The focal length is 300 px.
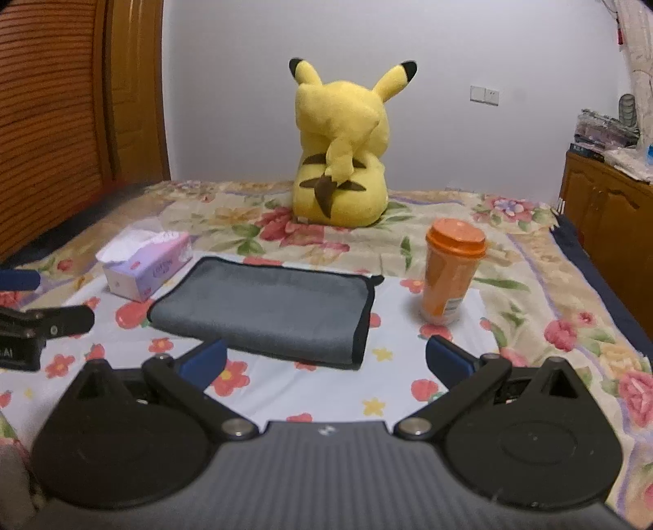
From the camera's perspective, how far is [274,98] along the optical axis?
149.4 cm

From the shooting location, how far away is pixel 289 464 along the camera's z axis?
0.045 m

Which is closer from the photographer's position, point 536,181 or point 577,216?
point 577,216

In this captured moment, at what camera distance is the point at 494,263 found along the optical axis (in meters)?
0.577

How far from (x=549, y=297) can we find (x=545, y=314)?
0.069m

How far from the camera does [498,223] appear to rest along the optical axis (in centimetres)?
77.0

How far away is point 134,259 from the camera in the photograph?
0.412m

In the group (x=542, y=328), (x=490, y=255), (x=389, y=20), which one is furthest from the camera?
(x=389, y=20)

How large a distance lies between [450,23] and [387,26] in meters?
0.347

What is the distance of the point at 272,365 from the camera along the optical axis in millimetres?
331

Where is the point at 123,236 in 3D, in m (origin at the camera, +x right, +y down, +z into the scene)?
(-0.365, -0.056, 0.446)

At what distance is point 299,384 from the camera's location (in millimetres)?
309

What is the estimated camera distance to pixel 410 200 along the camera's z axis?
0.874m

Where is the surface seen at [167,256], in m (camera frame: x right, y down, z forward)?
(-0.274, -0.019, 0.461)

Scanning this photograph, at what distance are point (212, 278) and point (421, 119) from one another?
1.427 m

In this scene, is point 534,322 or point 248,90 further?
point 248,90

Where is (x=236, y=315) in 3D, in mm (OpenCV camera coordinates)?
(-121, 61, 377)

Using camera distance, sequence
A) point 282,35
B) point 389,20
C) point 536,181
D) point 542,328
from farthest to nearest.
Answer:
point 536,181
point 282,35
point 389,20
point 542,328

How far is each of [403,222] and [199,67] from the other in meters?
1.642

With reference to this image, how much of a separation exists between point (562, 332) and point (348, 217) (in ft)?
1.666

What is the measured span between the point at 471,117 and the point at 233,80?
1362 millimetres

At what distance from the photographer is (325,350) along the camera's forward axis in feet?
1.081

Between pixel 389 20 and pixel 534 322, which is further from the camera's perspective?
pixel 389 20
